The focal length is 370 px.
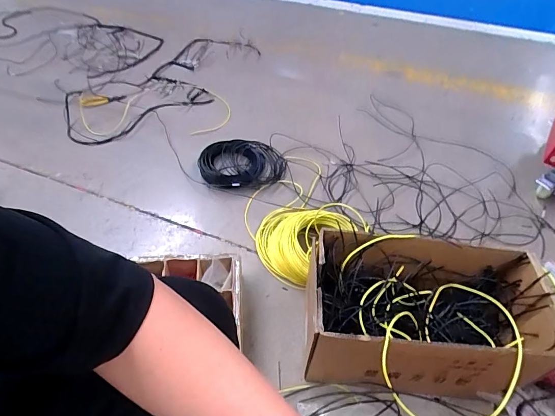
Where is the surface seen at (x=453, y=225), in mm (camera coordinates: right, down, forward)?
(478, 49, 1047)

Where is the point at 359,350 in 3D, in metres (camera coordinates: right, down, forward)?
(0.133, 0.235, 0.618)

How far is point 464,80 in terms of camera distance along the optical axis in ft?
4.971

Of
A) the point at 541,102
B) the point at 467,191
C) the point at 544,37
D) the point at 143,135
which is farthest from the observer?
the point at 544,37

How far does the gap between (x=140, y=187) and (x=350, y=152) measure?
71.5 centimetres

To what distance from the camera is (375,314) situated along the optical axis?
0.708 meters

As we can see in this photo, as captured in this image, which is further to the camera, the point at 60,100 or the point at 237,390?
the point at 60,100

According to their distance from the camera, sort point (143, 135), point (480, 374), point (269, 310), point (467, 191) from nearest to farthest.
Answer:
1. point (480, 374)
2. point (269, 310)
3. point (467, 191)
4. point (143, 135)

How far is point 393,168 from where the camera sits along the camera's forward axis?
1154 millimetres

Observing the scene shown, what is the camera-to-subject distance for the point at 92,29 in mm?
1633

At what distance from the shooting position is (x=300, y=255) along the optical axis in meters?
0.867

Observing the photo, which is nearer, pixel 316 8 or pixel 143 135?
pixel 143 135

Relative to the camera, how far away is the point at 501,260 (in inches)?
28.76

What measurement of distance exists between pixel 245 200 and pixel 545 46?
1.760 metres

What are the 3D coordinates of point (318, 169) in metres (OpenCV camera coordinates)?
(0.124, -0.118, 1.149)

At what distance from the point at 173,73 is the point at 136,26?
329 mm

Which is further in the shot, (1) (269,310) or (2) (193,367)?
(1) (269,310)

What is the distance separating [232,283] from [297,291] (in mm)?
170

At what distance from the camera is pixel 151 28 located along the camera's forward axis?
1.630 meters

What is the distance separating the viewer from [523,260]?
2.319 feet

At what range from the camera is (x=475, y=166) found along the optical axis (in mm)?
1258

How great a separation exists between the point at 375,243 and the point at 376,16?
61.73 inches

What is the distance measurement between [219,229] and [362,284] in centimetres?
49.3
